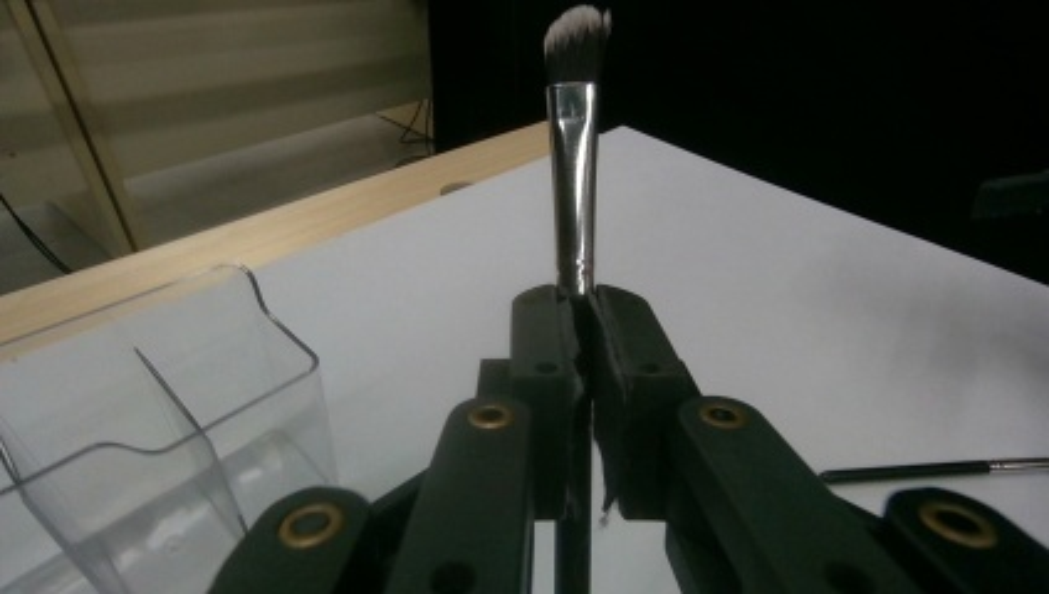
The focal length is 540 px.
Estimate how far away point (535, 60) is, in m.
1.388
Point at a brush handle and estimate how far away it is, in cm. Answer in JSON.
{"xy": [572, 95], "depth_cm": 9.5}
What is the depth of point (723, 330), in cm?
37.3
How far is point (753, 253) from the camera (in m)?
0.457
